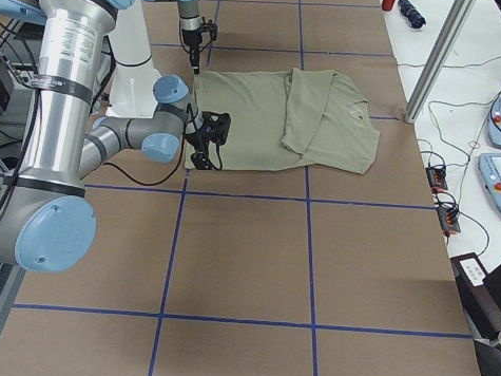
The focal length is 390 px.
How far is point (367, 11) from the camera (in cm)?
190.6
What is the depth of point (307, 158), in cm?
132.0
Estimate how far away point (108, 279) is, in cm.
108.3
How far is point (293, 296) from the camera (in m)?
1.056
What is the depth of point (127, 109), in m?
1.450
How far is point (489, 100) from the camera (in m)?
1.670
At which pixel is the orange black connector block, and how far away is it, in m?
(436, 174), 1.379 m
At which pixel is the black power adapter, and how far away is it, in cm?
(469, 270), 113.8 cm
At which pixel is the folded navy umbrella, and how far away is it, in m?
(410, 12), 2.033 m
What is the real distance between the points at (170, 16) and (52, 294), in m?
1.406
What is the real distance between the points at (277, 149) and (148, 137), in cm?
60.6
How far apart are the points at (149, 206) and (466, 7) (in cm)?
107.3
